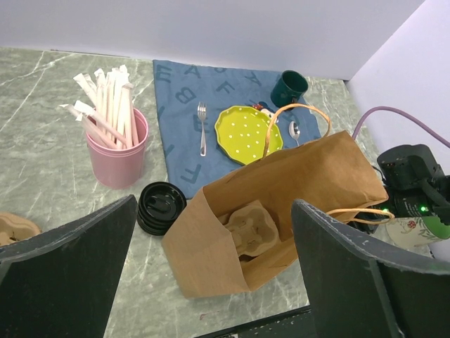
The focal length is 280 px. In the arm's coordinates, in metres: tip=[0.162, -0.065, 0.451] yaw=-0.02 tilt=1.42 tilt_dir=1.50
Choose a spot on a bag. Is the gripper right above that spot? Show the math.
Bag: pixel (327, 172)
Where the gripper would land: (142, 291)
Error right in the picture ≈ 0.252 m
Error up in the picture ≈ 0.170 m
Picture right, in the arm's axes = (cos(yaw), sin(yaw)) = (cos(-0.02), sin(-0.02)) = (1.000, -0.020)
Picture up, in the arm's axes = (-sin(yaw), cos(yaw)) = (0.020, 1.000)
Move = error right × picture right + error up × picture up = 0.252 × (1.000, -0.020) + 0.170 × (0.020, 1.000) = (0.255, 0.165) m
Goal = tip + move = (0.162, -0.065) + (0.255, 0.165) = (0.417, 0.100) m
Distance to move = √(0.255² + 0.165²) = 0.304 m
Lined up (within 0.02 m)? 0.304 ≥ 0.02, so no
